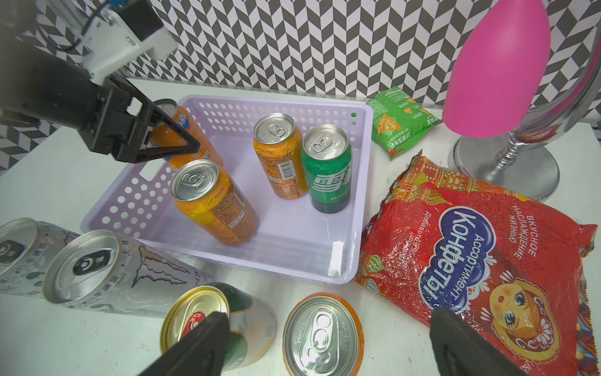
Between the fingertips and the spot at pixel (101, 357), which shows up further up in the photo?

The fingertips

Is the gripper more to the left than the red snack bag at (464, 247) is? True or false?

True

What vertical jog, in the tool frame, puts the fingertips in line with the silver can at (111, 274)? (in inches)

Down: 1.3 inches

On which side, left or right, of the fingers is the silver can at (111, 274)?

Left

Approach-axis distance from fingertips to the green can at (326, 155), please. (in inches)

6.8 inches

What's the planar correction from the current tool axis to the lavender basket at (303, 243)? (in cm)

Left: 2.1 centimetres, then down: 10.6 centimetres

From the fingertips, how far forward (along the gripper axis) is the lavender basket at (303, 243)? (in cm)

18.4 centimetres

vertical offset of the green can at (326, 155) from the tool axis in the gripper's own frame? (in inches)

Up: 0.8 inches

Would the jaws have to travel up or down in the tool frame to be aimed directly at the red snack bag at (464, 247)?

Down

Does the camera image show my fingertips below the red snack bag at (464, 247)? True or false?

True

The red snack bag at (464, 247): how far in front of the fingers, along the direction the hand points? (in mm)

135 millimetres

